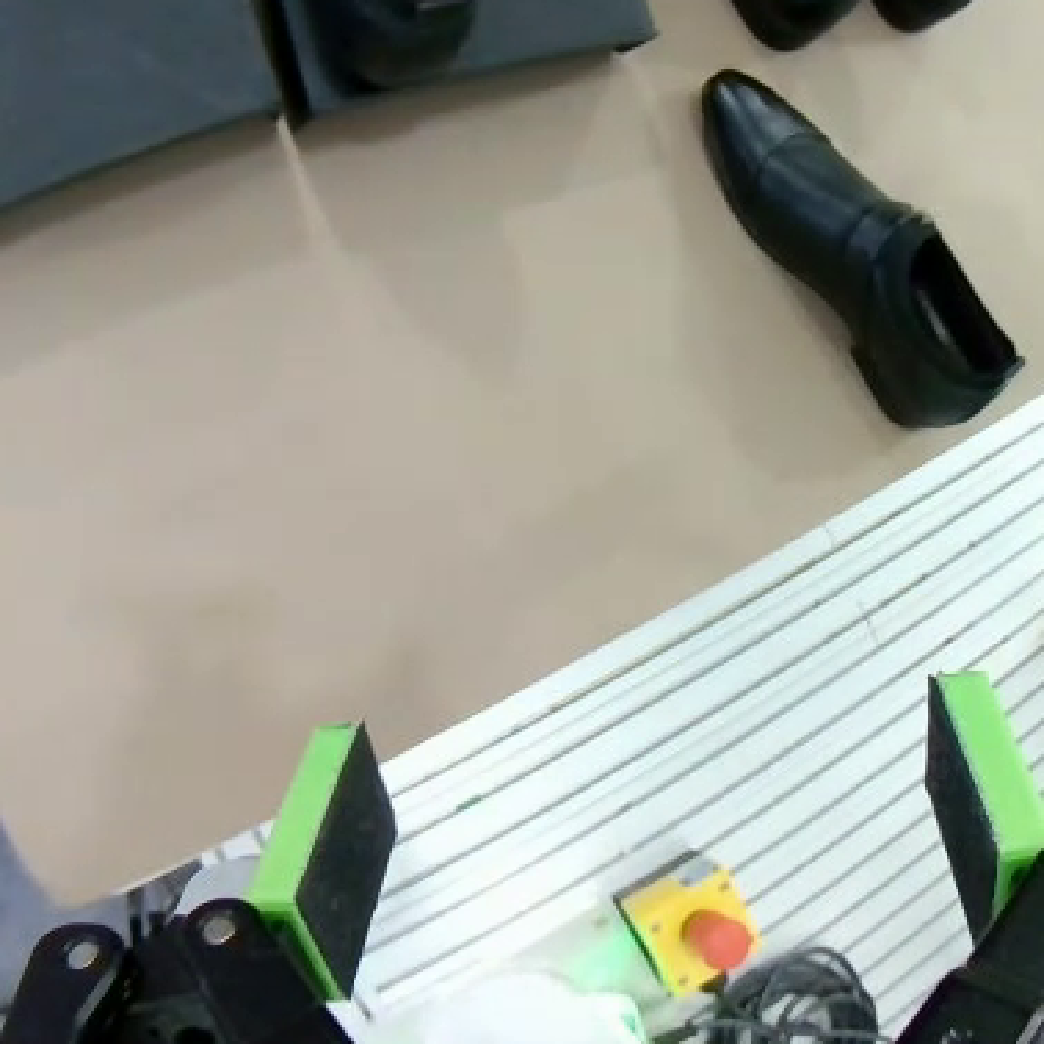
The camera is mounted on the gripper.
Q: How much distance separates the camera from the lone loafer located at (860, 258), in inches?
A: 22.9 in.
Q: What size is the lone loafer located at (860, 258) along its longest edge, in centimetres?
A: 26.9 cm.
